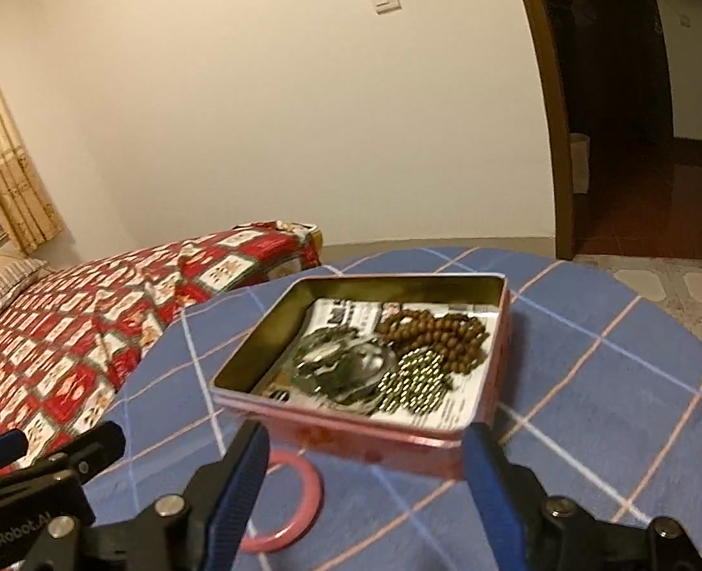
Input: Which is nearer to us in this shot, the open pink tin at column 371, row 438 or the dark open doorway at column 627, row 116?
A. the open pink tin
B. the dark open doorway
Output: A
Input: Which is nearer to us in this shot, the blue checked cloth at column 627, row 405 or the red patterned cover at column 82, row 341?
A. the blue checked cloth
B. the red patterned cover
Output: A
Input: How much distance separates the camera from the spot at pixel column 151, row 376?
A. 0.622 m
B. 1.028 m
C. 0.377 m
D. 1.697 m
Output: C
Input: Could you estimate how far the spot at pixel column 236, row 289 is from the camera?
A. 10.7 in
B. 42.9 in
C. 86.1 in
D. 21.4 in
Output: D
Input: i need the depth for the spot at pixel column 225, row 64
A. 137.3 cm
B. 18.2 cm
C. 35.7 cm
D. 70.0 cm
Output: A
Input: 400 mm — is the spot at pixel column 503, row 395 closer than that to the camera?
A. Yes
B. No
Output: A
